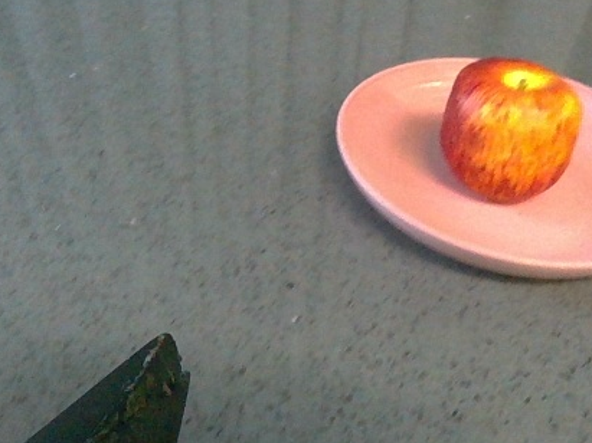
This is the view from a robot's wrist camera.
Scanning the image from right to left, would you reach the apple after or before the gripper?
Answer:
before
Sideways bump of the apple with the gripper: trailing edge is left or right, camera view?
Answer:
left
